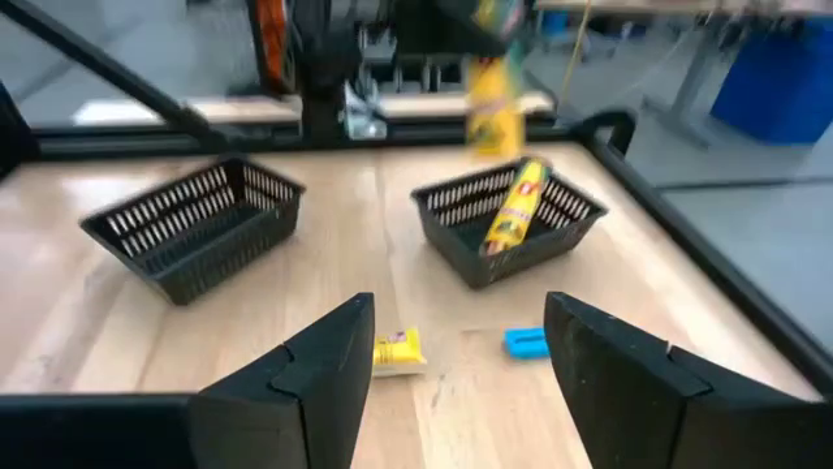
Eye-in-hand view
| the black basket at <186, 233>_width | 156 millimeters |
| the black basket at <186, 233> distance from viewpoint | 414 millimeters |
